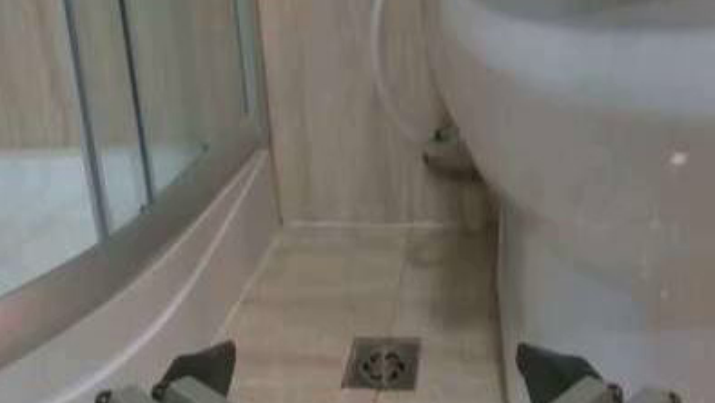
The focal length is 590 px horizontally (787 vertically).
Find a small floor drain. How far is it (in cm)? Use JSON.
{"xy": [383, 363], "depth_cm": 84.8}
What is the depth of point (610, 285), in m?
0.510
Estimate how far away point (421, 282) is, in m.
1.013
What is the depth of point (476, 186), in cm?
111.7
